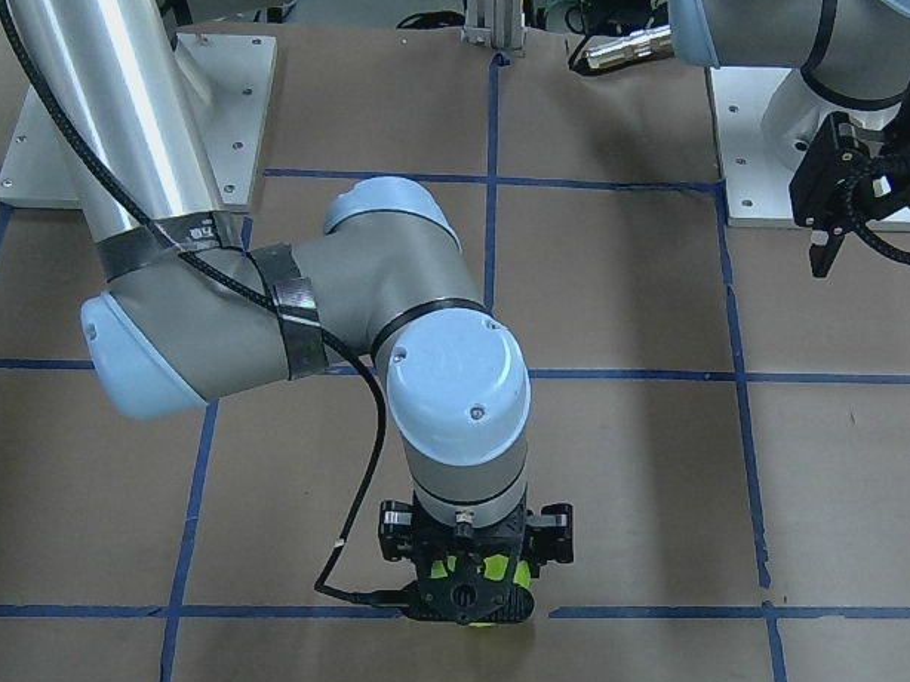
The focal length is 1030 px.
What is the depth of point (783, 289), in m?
1.037
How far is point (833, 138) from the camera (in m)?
0.530
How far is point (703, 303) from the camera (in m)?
1.026
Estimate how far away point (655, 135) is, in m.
1.136
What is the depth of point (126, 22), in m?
0.559
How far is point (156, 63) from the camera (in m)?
0.570
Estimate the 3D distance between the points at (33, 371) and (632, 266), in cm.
57.5
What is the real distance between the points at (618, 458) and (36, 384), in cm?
53.6
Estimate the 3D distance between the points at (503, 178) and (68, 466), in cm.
51.4
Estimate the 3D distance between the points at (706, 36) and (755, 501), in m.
0.428
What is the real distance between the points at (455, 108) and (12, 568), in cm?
65.3
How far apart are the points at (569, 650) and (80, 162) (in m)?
0.499
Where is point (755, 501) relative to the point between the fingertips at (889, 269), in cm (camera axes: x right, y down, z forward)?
-2.6, 15.2, 29.8
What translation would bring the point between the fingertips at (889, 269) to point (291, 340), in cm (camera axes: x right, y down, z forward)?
-35.2, 4.6, -2.7
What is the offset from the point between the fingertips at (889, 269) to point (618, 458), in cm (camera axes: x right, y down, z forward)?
-14.7, 11.4, 31.4
